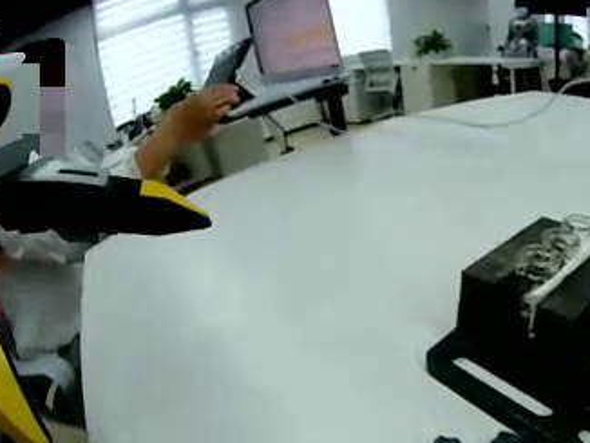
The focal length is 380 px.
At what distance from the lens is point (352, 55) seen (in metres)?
4.72

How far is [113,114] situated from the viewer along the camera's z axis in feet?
13.38

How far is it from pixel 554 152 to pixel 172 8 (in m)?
4.83

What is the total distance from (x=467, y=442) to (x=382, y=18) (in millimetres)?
5481

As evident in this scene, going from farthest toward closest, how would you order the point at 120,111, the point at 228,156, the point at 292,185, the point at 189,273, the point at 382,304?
1. the point at 120,111
2. the point at 228,156
3. the point at 292,185
4. the point at 189,273
5. the point at 382,304

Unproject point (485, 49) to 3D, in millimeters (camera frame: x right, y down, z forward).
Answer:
(2713, -2858, 5095)

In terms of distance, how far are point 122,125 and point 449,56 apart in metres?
3.75

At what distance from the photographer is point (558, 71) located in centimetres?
299.1

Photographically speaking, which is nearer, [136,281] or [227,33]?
[136,281]

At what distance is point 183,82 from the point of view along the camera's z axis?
10.534 feet

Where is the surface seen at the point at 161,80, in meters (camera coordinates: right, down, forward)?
(-1.677, -1.707, 4.233)

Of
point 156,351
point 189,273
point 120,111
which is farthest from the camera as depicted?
point 120,111

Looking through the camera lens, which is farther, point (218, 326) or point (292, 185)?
point (292, 185)

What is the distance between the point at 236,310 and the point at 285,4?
2.518ft

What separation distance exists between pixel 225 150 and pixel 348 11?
289.9 centimetres

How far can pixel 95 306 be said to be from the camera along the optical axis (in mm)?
342

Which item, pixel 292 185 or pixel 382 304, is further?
pixel 292 185

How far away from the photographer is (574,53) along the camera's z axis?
9.843 ft

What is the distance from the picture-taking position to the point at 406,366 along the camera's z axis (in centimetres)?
17.3

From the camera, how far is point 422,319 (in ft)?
0.66

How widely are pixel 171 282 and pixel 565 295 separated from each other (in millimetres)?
303

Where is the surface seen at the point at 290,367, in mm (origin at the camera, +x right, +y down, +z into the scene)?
(-5, 77, 196)

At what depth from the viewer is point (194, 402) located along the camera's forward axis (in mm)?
191
